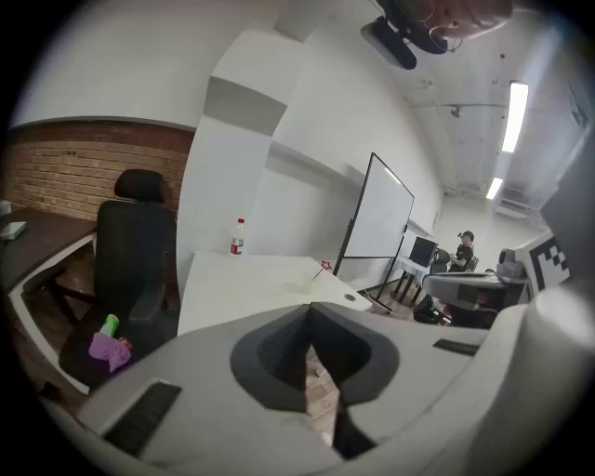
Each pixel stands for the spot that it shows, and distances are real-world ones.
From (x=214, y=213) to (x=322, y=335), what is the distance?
77.1cm

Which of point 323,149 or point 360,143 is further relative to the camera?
point 360,143

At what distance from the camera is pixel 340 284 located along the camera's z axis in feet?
2.647

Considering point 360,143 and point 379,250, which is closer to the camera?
point 360,143

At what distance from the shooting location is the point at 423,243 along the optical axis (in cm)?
185.8

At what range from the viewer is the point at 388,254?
142.9 cm

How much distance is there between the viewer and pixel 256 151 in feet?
2.214

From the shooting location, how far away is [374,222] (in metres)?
1.129

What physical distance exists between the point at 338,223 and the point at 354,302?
2.740ft

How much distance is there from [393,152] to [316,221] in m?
1.298

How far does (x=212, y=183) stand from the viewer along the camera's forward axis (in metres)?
0.618

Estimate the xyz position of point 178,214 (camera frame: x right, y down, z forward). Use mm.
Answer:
(-631, -107, 572)

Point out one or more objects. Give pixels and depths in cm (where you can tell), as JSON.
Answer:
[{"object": "white table", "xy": [244, 280], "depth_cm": 59.5}, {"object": "star stick", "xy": [324, 267]}, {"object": "bottle", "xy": [237, 239], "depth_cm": 68.7}, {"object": "cup", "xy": [306, 285], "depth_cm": 62.0}]

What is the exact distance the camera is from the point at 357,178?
3.733ft

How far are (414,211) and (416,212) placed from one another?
4.51 inches

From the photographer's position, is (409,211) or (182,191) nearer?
(182,191)

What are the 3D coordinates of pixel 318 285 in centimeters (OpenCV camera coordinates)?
(8.8, 27.8, 74.0)

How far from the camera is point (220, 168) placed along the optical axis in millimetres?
616
